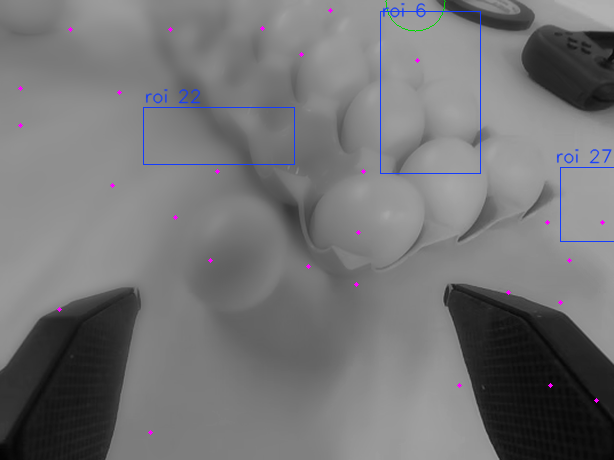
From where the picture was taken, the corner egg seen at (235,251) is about six inches away.
